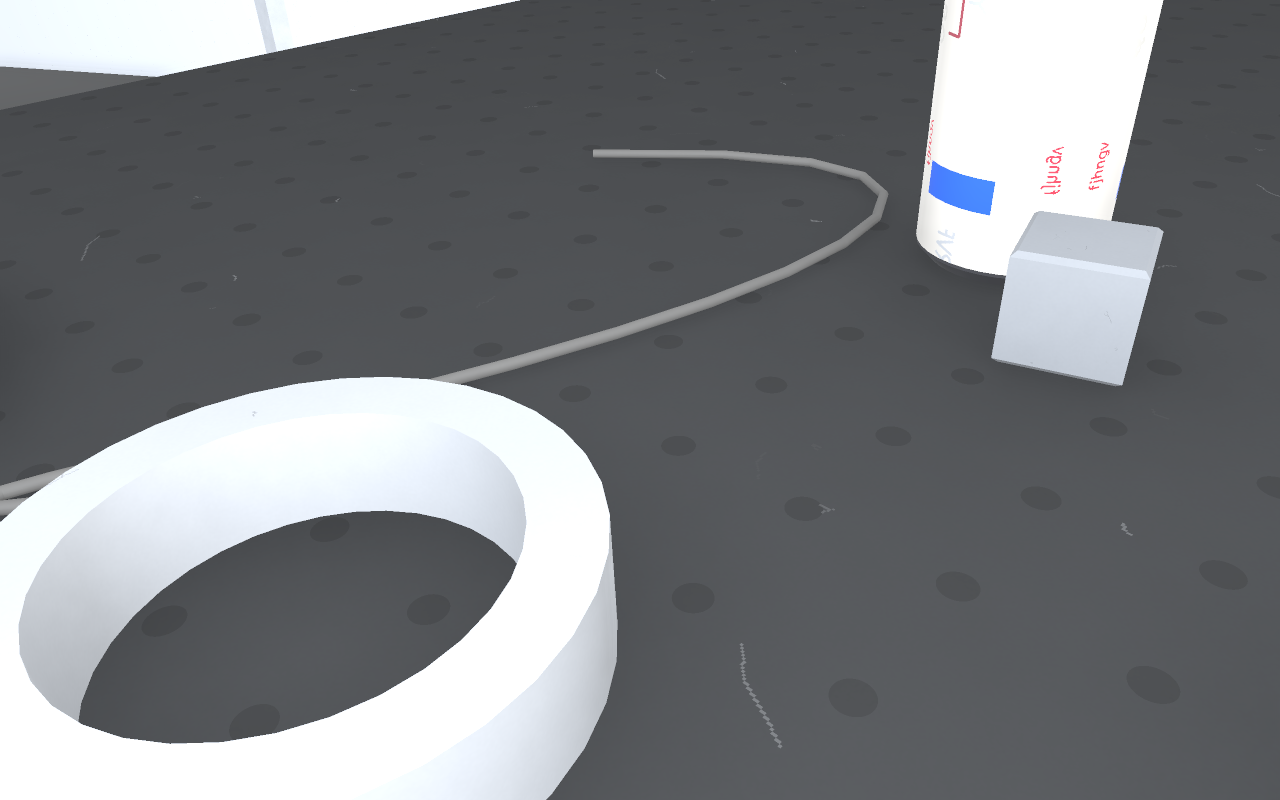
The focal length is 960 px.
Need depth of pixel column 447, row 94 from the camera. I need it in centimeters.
47.5

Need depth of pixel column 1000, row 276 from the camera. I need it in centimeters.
26.9

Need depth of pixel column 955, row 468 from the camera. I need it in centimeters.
20.2

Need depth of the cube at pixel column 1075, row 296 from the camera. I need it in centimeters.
22.0

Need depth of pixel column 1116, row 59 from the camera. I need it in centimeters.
23.7

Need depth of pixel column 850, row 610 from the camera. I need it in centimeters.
16.9

